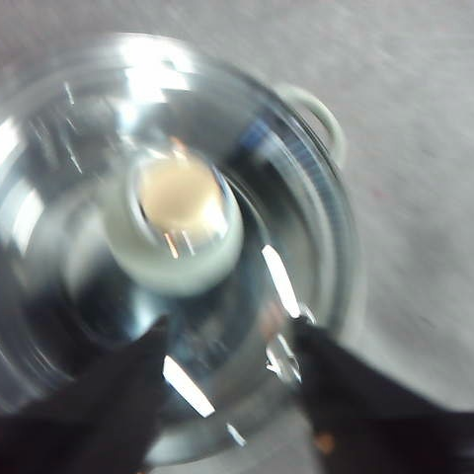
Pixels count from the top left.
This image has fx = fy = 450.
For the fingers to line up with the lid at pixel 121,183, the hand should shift 5 centimetres left.
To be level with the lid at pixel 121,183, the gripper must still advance 11 centimetres.
